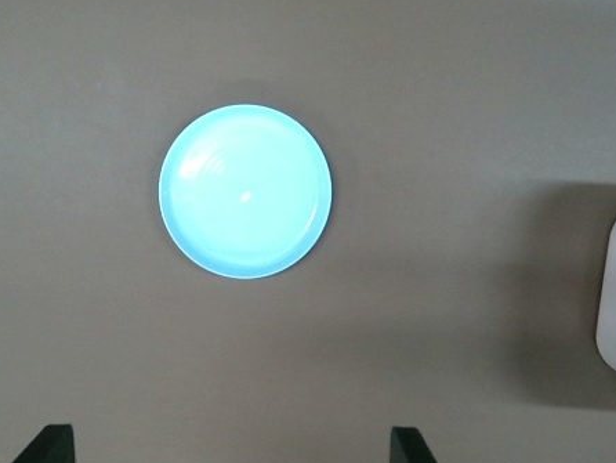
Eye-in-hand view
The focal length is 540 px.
which of the surface at (x=448, y=25) and the surface at (x=44, y=456) does the camera see from farther away
Reply in plain English.
Answer: The surface at (x=448, y=25), I'd say.
How far does the camera sit from the surface at (x=207, y=147)? Reply in plain English.
Answer: I'd say 57.8 cm.
What's the range from the camera to the light blue plate at (x=246, y=191)? Reply in plain English.
Answer: Somewhere near 58.5 cm.
